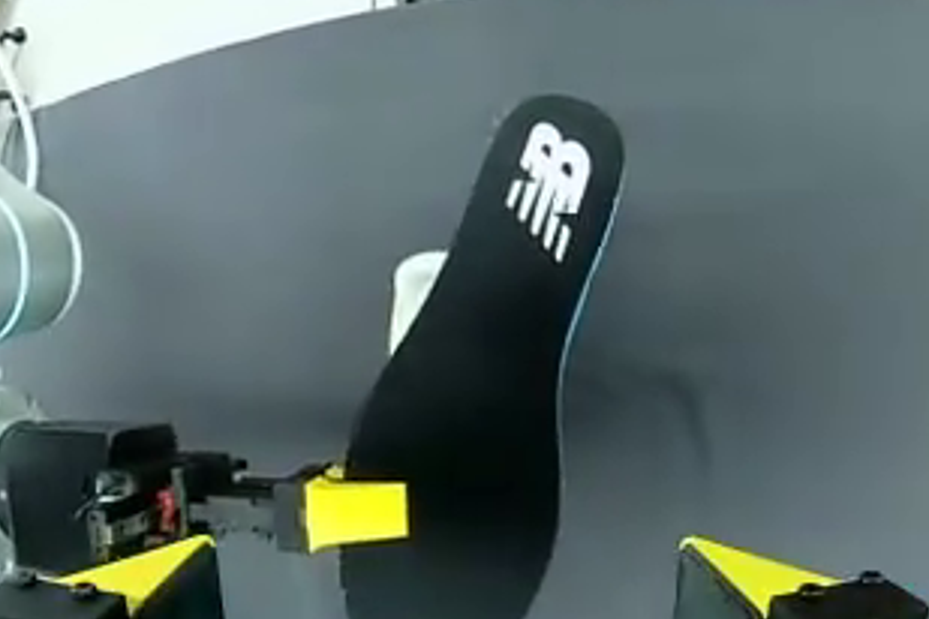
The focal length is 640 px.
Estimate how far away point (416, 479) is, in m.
0.243
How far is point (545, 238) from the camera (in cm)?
25.7
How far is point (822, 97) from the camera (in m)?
0.485
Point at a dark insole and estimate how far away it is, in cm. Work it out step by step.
Location: (461, 413)
Edges: (384, 372), (559, 405)
Size in the image = √((559 − 384)² + (405 − 372)²) = 178 px
True size ≈ 7.0 cm
Distance = focal length × true size / size in the image = 640 × 7.0 / 178 = 25.2 cm
